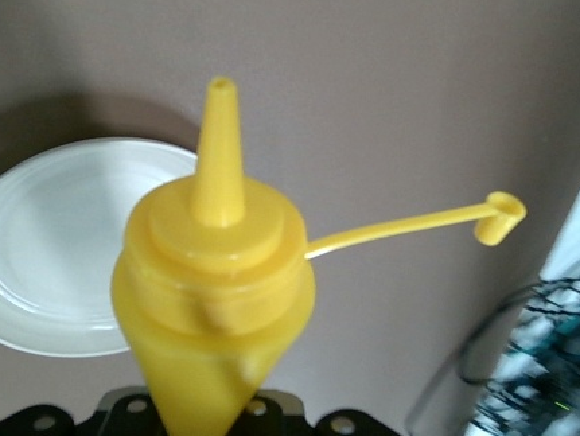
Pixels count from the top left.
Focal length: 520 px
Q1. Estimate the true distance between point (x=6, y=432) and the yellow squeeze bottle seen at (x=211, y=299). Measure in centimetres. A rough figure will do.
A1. 5

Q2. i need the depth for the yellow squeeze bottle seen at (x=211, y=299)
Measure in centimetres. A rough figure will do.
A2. 10

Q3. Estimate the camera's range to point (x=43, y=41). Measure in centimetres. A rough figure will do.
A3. 26

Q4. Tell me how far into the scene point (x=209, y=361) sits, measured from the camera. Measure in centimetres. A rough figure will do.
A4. 10

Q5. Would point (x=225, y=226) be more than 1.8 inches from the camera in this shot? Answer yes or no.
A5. yes

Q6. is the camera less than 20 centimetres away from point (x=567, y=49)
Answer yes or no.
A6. no

